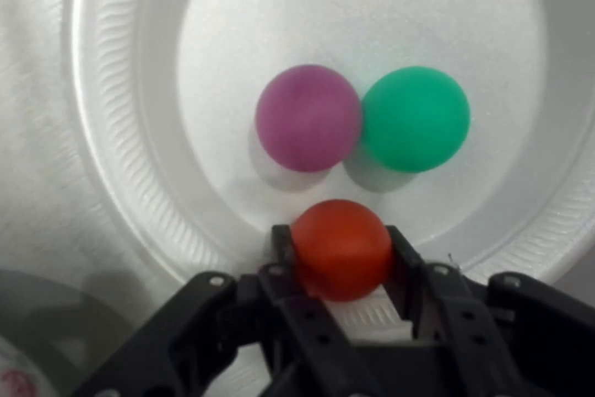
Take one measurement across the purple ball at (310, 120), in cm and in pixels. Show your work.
True span ≈ 3.7 cm
Endpoints: (271, 81), (345, 155)
Apparent span = √((345 - 271)² + (155 - 81)²) = 105 px
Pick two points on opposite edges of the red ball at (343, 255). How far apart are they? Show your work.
True span ≈ 3.8 cm
Endpoints: (324, 201), (358, 298)
Apparent span = √((358 - 324)² + (298 - 201)²) = 103 px
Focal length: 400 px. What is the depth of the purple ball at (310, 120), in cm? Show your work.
Depth = focal length × true span / apparent span = 400 × 3.7 / 105 = 14.1 cm
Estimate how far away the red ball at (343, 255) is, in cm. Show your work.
Depth = focal length × true span / apparent span = 400 × 3.8 / 103 = 14.8 cm
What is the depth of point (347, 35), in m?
0.166
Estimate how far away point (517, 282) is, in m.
0.117
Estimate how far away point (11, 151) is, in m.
0.168
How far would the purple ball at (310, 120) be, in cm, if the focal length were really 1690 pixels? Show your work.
Depth = focal length × true span / apparent span = 1690 × 3.7 / 105 = 59.6 cm
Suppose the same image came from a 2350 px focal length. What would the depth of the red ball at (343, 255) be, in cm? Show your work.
Depth = focal length × true span / apparent span = 2350 × 3.8 / 103 = 86.7 cm
